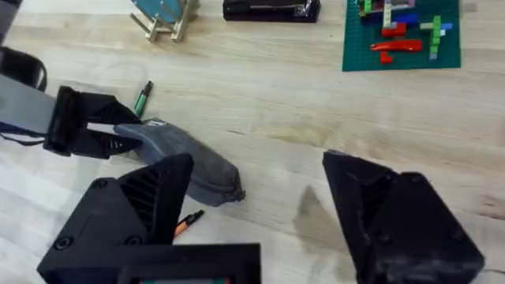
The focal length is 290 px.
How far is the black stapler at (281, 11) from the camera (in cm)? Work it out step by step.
Actual size ≈ 18.0 cm
Opposite edges: (223, 11), (319, 11)
Apparent size = 319 - 223 = 96 px
Distance = focal length * actual size / apparent size = 290 * 18.0 / 96 = 54.4 cm
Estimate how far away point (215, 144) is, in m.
0.50
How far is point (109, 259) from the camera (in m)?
0.10
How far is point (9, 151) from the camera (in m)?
0.68
